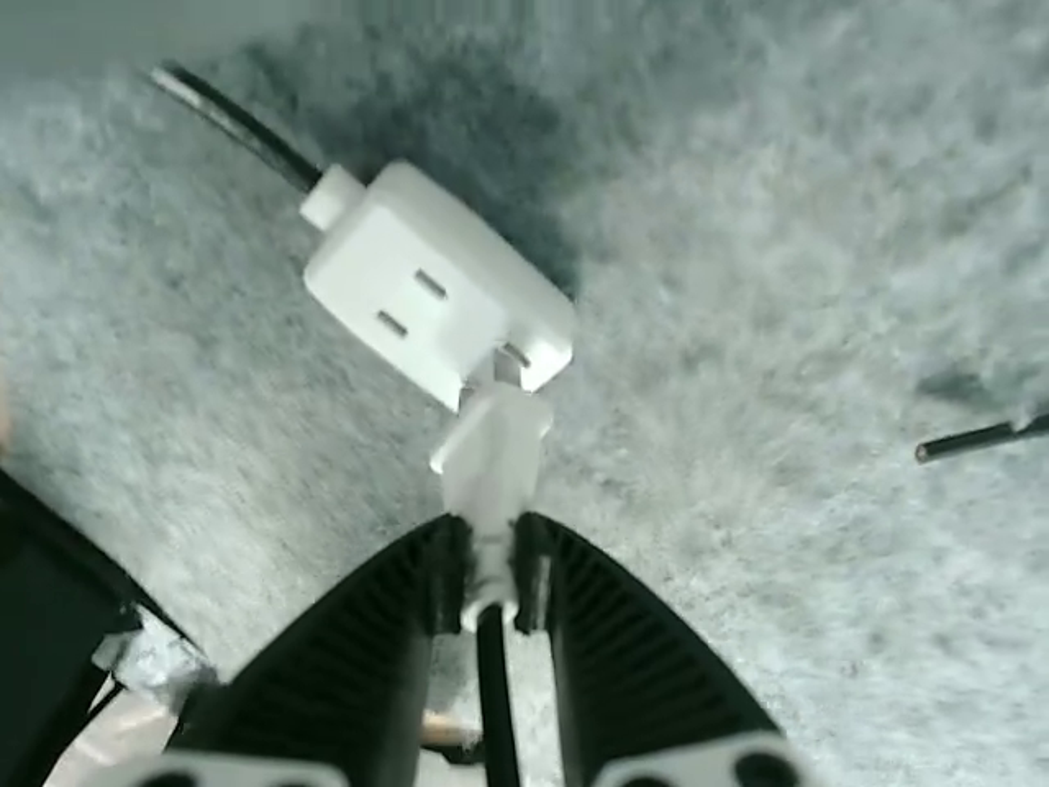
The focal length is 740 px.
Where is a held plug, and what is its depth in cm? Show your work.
Pixel: (490, 450)
Edges: (460, 618), (504, 382)
Apparent size = √((504 - 460)² + (618 - 382)²) = 240 px
Actual size ≈ 4.0 cm
Depth = focal length · actual size / apparent size = 740 · 4.0 / 240 = 12.3 cm
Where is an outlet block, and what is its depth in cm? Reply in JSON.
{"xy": [433, 302], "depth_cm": 14.0}
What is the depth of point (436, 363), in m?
0.148
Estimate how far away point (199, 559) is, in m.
0.211
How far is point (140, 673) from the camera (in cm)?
24.3
